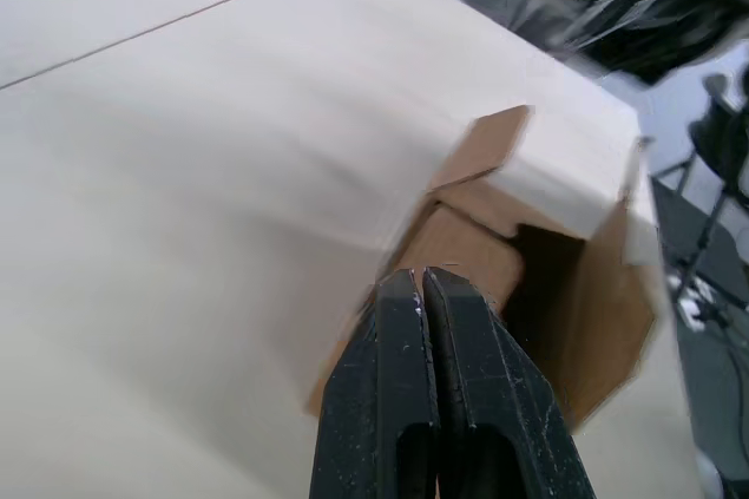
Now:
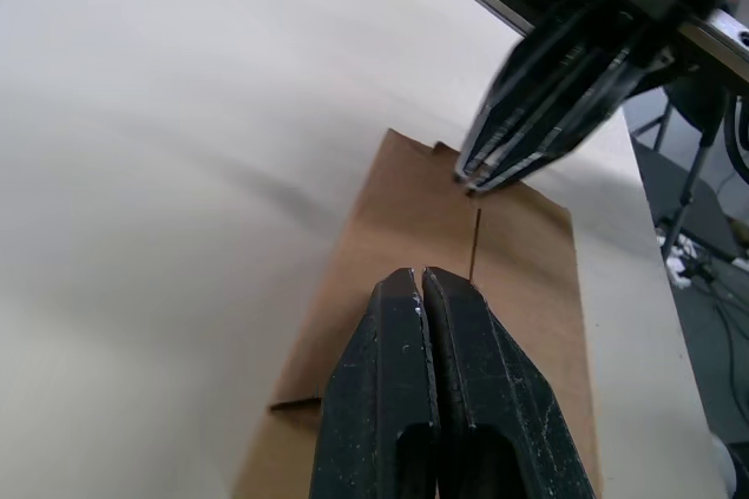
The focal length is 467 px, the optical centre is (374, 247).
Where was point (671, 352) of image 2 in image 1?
[669, 371]
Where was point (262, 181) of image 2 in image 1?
[341, 195]
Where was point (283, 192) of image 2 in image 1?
[358, 206]
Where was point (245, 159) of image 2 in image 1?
[328, 176]
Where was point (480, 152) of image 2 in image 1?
moved
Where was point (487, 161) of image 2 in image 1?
moved
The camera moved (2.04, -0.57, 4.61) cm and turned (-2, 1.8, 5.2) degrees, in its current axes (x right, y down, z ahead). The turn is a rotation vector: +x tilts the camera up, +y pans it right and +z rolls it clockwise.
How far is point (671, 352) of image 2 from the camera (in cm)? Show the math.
Match in image 1: (669, 371)
Lens distortion: small
With the camera's turn undone = (669, 371) rotated by (2, -1.8, -5.2) degrees = (656, 326)
Shift in y = 326 - 352 = -26 px
Pixels from centre = 326 - 247 = 79 px
Depth = (focal length · move down - pixels from centre · move ahead) / shift = (467 · (-0.57) - 79 · 4.61) / (-26) = (-266.19 - 364.19) / (-26) = -630.38 / (-26) = 24.2 cm
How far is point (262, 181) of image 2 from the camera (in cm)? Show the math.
Match in image 1: (341, 195)
Lens distortion: small
With the camera's turn undone = (341, 195) rotated by (2, -1.8, -5.2) degrees = (321, 182)
Shift in x = 321 - 262 = 59 px
Pixels from centre = 321 - 374 = -53 px
Depth = (focal length · move right - pixels from centre · move ahead) / shift = (467 · 2.04 - (-53) · 4.61) / 59 = (952.68 - (-244.33)) / 59 = 1197.01 / 59 = 20.3 cm
